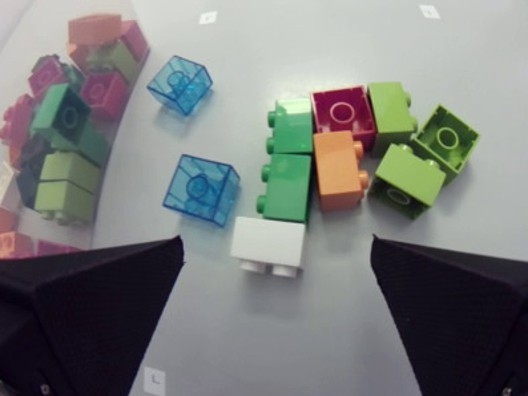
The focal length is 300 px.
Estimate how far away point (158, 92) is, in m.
0.183
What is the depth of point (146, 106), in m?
0.211
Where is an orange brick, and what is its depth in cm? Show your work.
Location: (343, 181)
Edges: (317, 172), (358, 168)
Span in pixels = sqrt((358 - 317)^2 + (172 - 168)^2) = 41 px
Actual span ≈ 1.9 cm
Depth = focal length * actual span / span in pixels = 300 * 1.9 / 41 = 13.9 cm
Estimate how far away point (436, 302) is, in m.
0.065
